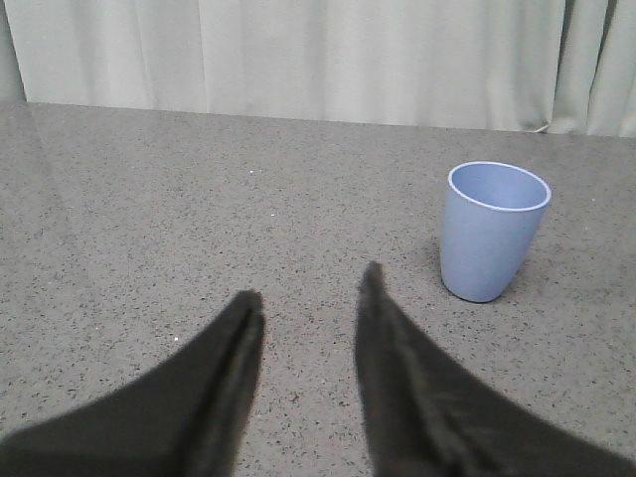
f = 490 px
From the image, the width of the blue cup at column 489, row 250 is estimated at 7.0 cm.
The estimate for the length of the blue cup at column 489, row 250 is 12.1 cm.
